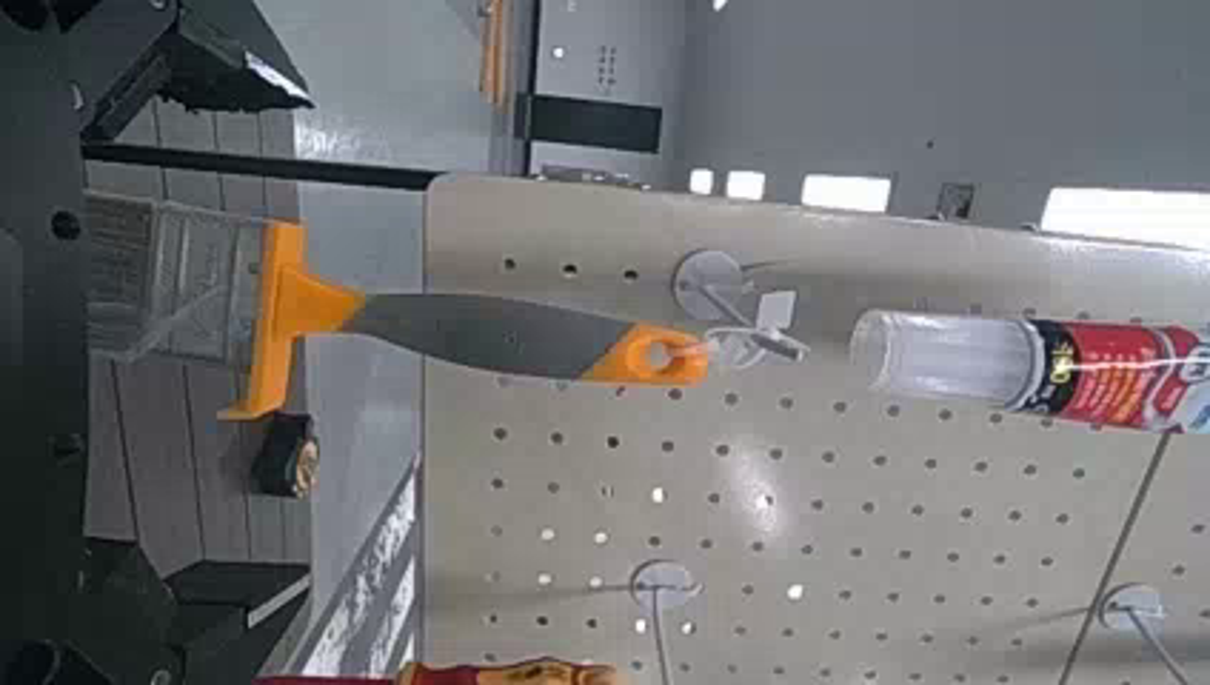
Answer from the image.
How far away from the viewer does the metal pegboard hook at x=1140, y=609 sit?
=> about 36.8 centimetres
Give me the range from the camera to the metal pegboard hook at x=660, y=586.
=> about 34.7 centimetres
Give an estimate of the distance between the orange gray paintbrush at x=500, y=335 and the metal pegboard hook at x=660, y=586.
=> about 22.1 centimetres
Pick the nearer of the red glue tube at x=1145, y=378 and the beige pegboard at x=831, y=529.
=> the red glue tube
